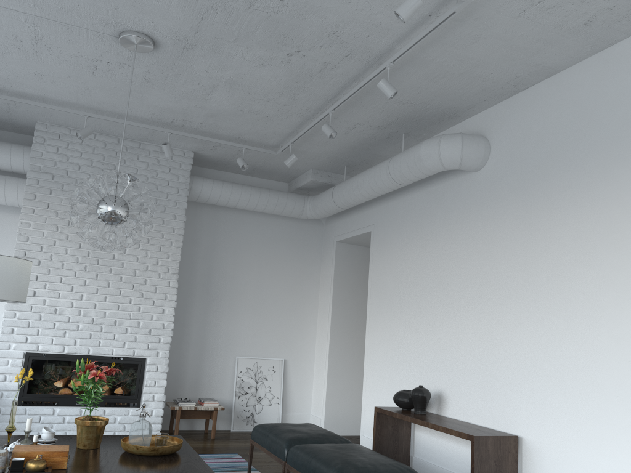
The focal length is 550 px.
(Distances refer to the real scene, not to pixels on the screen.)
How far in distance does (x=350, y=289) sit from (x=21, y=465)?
4.82 meters

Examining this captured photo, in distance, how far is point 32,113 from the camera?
556 centimetres

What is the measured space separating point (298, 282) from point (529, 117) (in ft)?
12.9

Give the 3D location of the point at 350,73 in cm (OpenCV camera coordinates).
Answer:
(27, -126, 424)

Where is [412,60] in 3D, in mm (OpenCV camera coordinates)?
(706, -1281, 3978)

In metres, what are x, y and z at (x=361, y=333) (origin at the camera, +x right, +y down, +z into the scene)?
(0.60, 1.27, 7.15)

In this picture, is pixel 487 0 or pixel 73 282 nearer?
pixel 487 0

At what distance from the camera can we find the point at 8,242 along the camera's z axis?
19.7 ft

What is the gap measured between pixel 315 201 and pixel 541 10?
390 centimetres

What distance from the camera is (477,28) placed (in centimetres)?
351

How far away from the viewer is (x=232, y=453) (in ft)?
17.6

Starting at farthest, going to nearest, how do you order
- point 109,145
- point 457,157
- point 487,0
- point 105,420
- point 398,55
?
point 109,145, point 457,157, point 398,55, point 105,420, point 487,0

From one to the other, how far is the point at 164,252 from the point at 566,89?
4.30m

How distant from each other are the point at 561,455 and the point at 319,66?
3191 millimetres

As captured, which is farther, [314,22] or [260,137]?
[260,137]

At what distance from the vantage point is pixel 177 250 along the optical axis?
615 cm

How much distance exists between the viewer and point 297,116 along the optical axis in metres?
5.14

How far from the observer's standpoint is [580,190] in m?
3.68

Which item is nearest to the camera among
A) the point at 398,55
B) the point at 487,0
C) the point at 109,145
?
the point at 487,0

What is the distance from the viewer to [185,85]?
465cm

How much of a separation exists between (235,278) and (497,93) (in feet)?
13.0

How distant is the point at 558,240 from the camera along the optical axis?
12.4ft

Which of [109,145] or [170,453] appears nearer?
[170,453]
